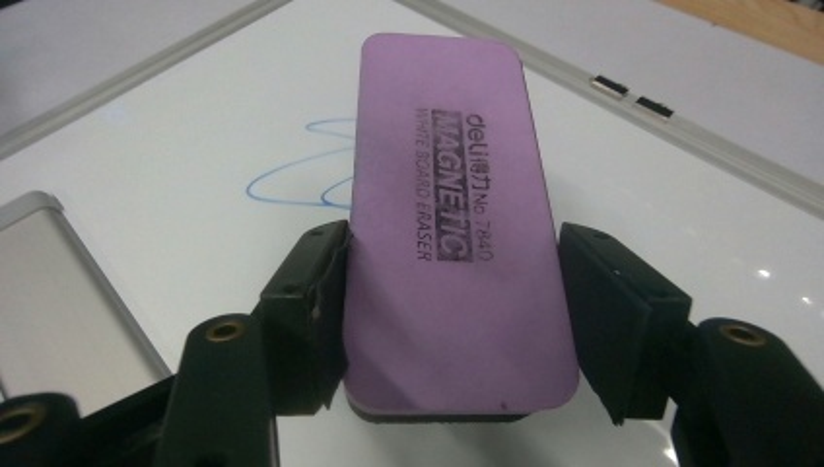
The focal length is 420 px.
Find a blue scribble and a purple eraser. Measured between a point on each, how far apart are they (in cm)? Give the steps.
Blue scribble: at (321, 127), depth ≈ 22.8 cm
Purple eraser: at (459, 335), depth ≈ 8.4 cm
Difference in the image plane ≈ 9.7 cm
Depth difference = 22.8 − 8.4 = 14.4 cm
Distance = √(difference in the image plane² + depth difference²) = √(9.7² + 14.4²) = 17.4 cm
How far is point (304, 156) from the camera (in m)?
0.22
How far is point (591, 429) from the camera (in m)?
0.15
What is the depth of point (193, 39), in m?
0.27
